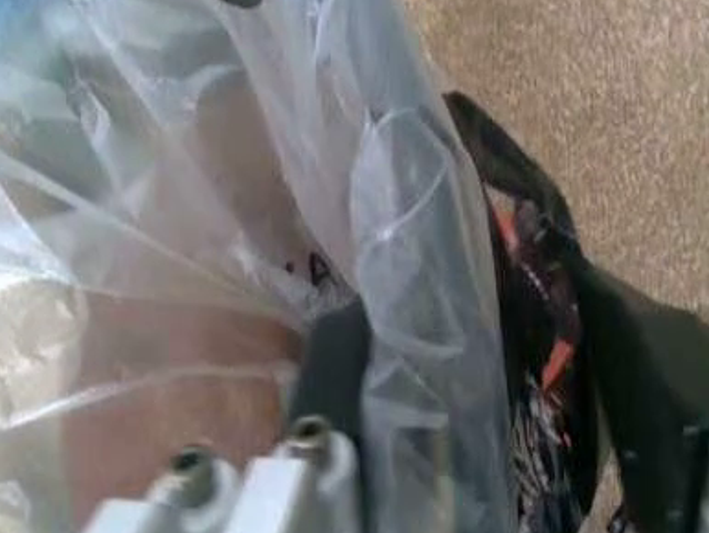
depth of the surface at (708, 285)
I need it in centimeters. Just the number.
28.9
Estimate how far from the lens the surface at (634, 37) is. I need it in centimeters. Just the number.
31.5
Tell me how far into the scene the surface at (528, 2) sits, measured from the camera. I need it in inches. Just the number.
13.6
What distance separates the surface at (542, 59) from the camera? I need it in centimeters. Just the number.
34.0
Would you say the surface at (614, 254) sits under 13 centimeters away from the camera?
no
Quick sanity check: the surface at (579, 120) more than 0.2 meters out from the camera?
yes
